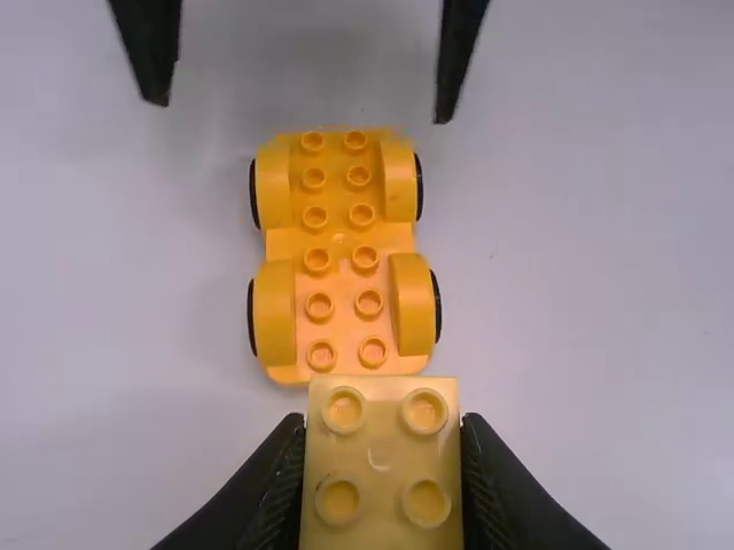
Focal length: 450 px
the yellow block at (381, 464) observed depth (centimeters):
9
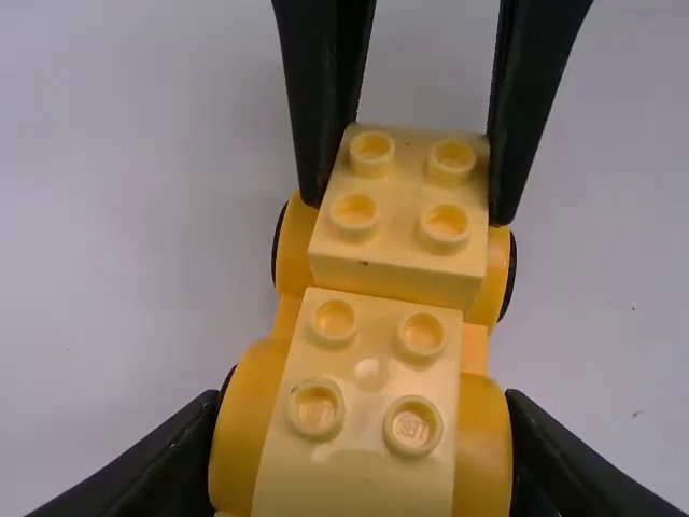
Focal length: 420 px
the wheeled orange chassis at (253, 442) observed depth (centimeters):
8
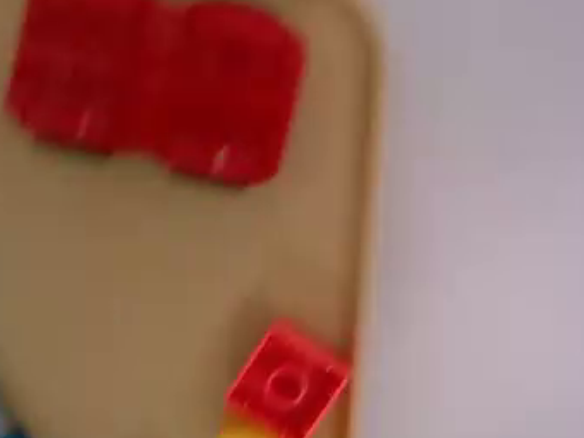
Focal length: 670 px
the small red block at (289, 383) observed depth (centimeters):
23
